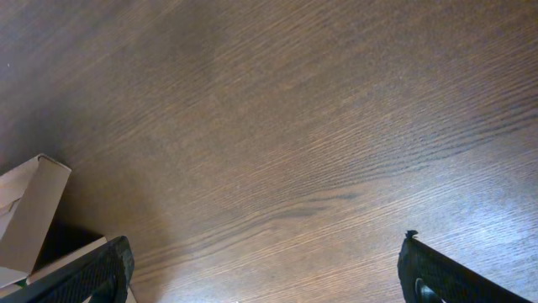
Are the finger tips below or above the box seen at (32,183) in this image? Below.
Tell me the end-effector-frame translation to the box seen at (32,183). Left 0.269 metres; down 0.092 metres; forward 0.191 metres.
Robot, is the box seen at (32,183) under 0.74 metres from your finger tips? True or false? True.
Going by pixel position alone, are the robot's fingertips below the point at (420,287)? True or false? False.
